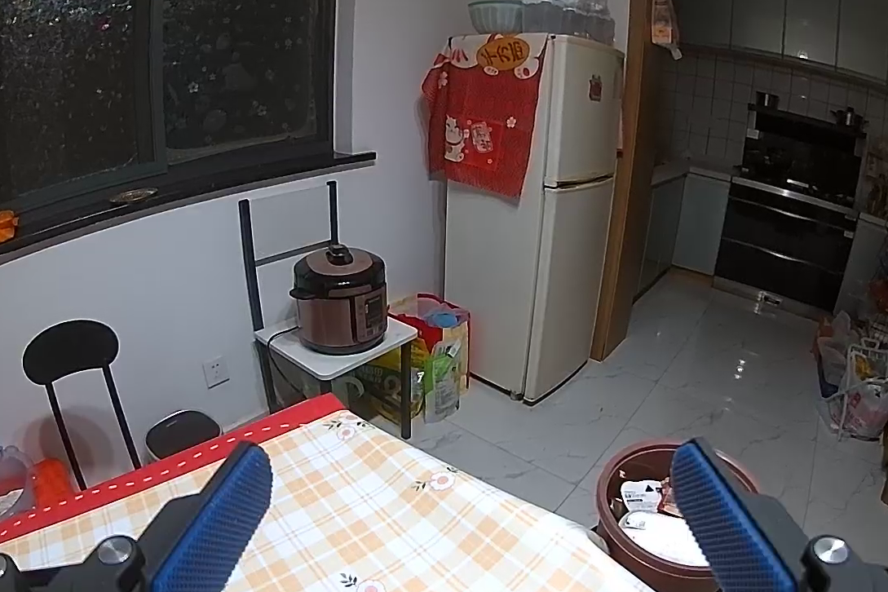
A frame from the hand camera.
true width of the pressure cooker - 0.26 meters
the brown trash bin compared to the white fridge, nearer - the brown trash bin
